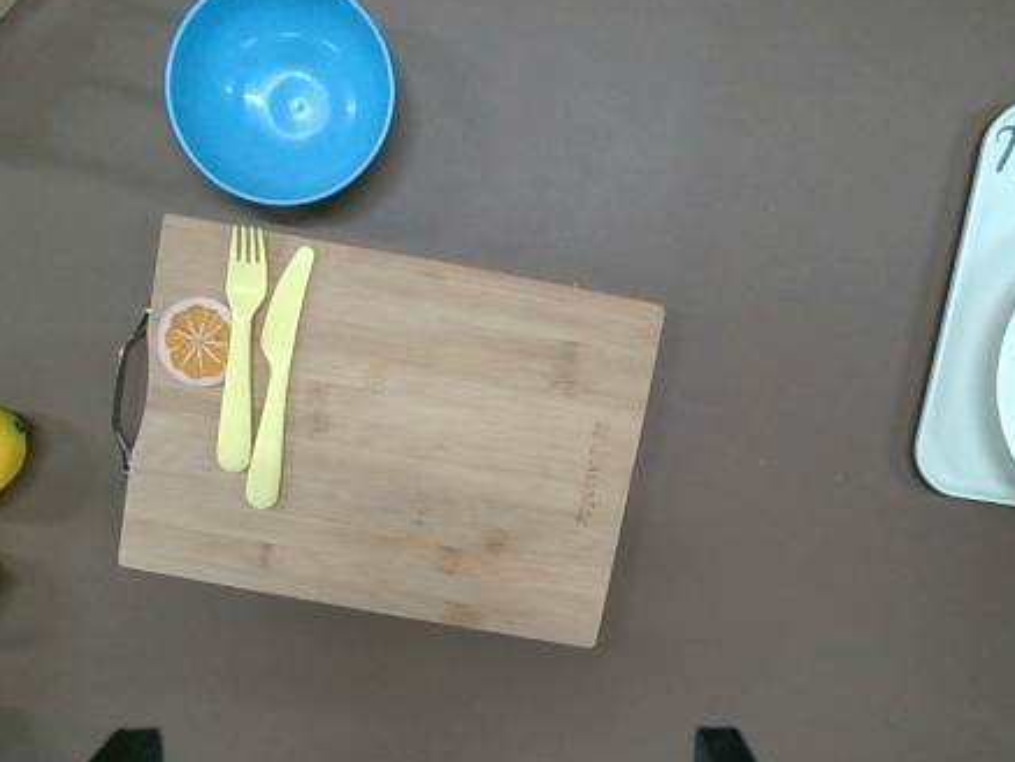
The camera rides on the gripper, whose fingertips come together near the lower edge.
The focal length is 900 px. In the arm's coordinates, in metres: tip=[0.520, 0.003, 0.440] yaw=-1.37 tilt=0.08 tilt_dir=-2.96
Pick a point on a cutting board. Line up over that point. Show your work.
Cutting board: pixel (468, 403)
Where the gripper would land: (473, 394)
Gap right in the picture ≈ -0.004 m
Gap up in the picture ≈ -0.006 m
Picture right, in the arm's axes = (cos(yaw), sin(yaw)) = (cos(-1.37), sin(-1.37)) = (0.199, -0.980)
Picture up, in the arm's axes = (-sin(yaw), cos(yaw)) = (0.980, 0.199)
Move = gap right · picture right + gap up · picture up = -0.004 · (0.199, -0.980) + (-0.006) · (0.980, 0.199) = (-0.007, 0.003) m
Goal = tip + move = (0.520, 0.003) + (-0.007, 0.003) = (0.513, 0.006) m
Distance to move = √((-0.007)² + 0.003²) = 0.008 m
Lined up before moving (within 0.02 m)? 0.008 < 0.02, so yes
